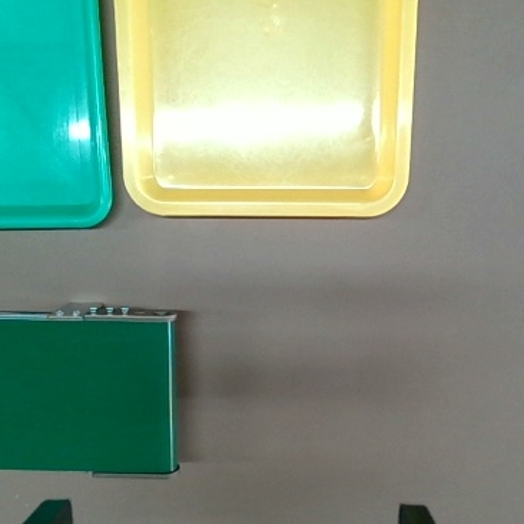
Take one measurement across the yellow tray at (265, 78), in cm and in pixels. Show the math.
True span: about 26.2 cm
Opposite edges: (120, 93), (411, 93)
Span in pixels = 411 - 120 = 291 px
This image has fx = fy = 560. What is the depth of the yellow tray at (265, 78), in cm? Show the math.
Distance from the camera = focal length * true span / span in pixels = 560 * 26.2 / 291 = 50.4 cm
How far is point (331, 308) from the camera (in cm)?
56.6
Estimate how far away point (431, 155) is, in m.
0.533
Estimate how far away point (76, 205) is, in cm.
54.1
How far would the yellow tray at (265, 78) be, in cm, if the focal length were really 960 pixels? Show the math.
Distance from the camera = focal length * true span / span in pixels = 960 * 26.2 / 291 = 86.4 cm
